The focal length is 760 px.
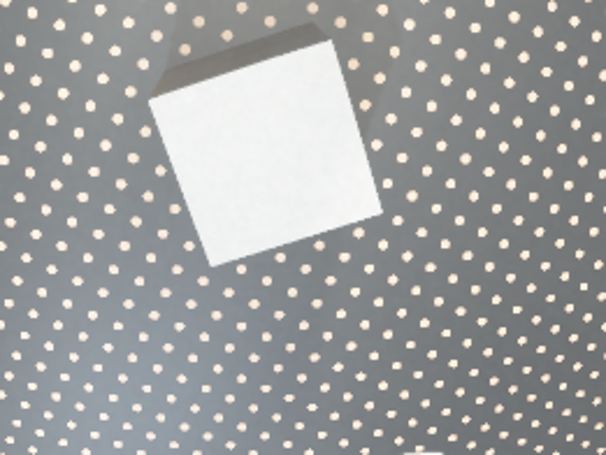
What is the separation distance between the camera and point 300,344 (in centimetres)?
24.1

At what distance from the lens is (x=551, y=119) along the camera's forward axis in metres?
0.22

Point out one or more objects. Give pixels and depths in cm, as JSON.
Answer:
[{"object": "cube", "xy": [265, 142], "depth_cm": 17.2}]

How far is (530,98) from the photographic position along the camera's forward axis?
0.716ft

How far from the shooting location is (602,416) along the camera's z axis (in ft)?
0.86

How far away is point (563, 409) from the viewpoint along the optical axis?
260 millimetres

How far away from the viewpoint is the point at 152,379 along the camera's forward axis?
24.1 centimetres
